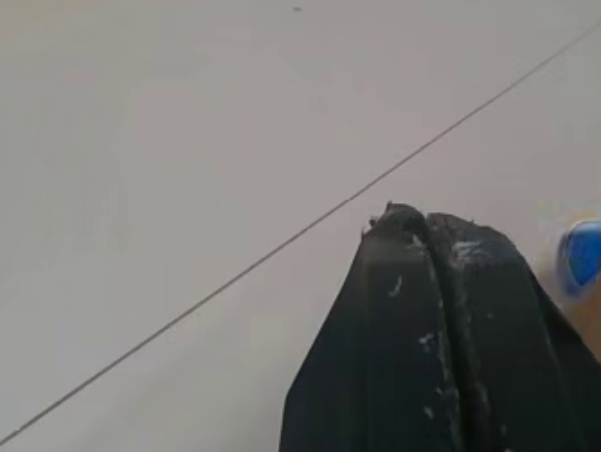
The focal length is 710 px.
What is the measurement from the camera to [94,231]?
0.307m

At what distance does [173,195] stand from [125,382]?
0.095 metres

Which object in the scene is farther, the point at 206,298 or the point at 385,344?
the point at 206,298

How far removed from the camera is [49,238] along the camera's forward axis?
30.3cm

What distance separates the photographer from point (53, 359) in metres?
0.264

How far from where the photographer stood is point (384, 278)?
74 mm

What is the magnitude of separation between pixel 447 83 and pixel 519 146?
6.3cm

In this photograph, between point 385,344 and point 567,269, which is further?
point 567,269

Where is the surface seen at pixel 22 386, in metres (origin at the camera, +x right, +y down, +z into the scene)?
(-0.094, 0.054, 0.256)

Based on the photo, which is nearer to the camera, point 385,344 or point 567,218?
point 385,344

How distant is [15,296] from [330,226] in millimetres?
130

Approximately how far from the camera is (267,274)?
298 mm

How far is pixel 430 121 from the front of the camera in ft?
1.245

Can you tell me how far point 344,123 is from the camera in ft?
1.222

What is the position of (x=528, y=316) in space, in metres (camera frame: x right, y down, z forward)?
(0.022, 0.009, 0.069)

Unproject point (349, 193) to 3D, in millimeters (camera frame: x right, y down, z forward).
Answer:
(24, -16, 335)

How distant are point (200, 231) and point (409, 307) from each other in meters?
0.247

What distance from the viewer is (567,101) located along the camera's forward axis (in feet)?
1.318

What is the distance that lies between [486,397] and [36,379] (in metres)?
0.226

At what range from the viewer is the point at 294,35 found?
429mm

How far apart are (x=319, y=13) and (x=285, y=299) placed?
0.233m
